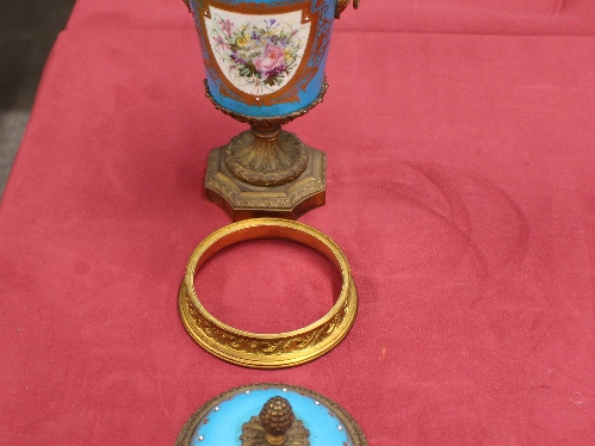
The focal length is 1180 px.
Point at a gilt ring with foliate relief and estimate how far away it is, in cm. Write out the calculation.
Location: (266, 342)
Endpoints: (178, 299), (354, 304)
Apparent size = sqrt((354 - 178)^2 + (304 - 299)^2) = 176 px
Actual size: about 12.5 cm
Depth = focal length * actual size / apparent size = 1180 * 12.5 / 176 = 83.8 cm
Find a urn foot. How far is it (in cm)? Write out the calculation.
Location: (266, 194)
Endpoints: (203, 189), (326, 187)
Apparent size = sqrt((326 - 203)^2 + (189 - 187)^2) = 123 px
Actual size: about 9.6 cm
Depth = focal length * actual size / apparent size = 1180 * 9.6 / 123 = 92.1 cm
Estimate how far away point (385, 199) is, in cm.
95.1
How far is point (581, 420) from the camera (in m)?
0.804
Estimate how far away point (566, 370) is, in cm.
83.1
